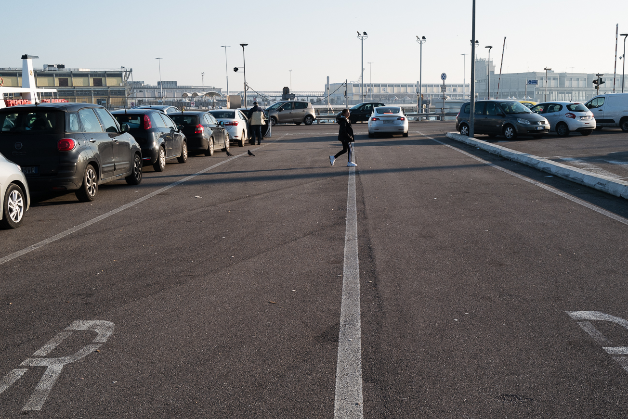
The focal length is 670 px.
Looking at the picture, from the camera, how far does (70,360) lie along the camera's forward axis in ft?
15.2

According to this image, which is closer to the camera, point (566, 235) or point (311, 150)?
point (566, 235)

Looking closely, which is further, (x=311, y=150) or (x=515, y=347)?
(x=311, y=150)

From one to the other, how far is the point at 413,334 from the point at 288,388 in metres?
1.29

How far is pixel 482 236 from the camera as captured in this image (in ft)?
28.4

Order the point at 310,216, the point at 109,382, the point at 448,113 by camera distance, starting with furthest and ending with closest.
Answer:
the point at 448,113 → the point at 310,216 → the point at 109,382

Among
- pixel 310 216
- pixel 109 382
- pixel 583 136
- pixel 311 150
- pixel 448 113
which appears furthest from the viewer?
pixel 448 113

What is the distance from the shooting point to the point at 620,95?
3324 centimetres

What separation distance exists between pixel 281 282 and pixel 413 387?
2712mm

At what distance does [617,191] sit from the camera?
11.9 metres

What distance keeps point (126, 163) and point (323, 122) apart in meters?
48.0

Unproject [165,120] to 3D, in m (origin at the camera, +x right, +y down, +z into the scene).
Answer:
(-4.17, -2.52, 19.52)

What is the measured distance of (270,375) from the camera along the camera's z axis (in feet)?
14.1

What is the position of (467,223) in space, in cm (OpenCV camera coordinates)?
(222, 20, 961)

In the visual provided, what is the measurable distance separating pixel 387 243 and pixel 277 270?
1.79 m

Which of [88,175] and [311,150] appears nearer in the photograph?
[88,175]

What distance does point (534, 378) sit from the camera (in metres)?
4.10

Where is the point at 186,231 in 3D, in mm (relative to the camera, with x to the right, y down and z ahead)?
(-1756, 305, 9481)

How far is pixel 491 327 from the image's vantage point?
5093mm

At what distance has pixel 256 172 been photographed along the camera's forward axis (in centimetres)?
1772

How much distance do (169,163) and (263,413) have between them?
58.5 ft

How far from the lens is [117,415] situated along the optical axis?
12.4 ft

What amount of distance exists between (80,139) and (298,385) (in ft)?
31.2
